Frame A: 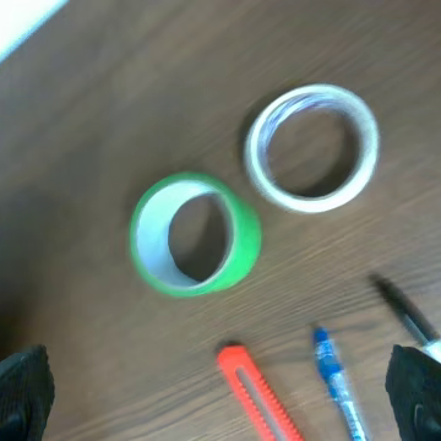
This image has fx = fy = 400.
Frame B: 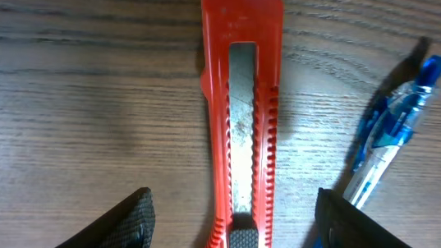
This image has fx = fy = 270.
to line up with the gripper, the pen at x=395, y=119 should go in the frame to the left.
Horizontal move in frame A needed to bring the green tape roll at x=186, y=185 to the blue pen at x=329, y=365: right.
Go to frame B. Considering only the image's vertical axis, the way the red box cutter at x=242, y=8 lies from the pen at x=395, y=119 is up.
